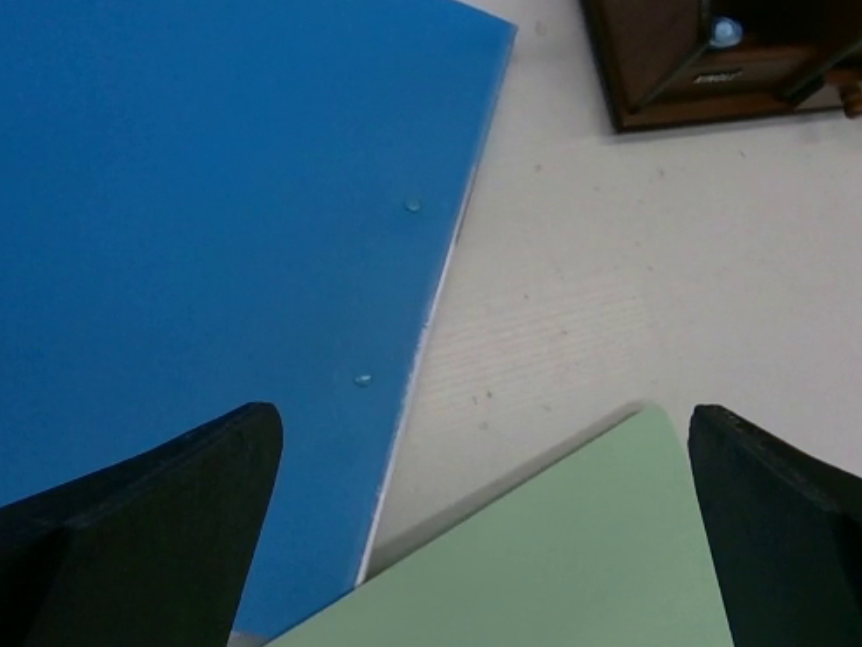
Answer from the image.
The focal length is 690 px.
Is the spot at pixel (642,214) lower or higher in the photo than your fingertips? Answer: In the photo, the spot at pixel (642,214) appears higher than the fingertips.
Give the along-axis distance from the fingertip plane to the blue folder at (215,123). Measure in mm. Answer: Roughly 194 millimeters.
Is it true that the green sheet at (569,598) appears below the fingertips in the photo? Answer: Yes.
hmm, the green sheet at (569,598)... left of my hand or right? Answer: That's right.
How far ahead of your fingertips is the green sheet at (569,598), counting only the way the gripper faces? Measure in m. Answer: I'd say 0.031 meters.
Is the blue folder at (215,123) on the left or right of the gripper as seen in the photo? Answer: Left, as far as I can tell.
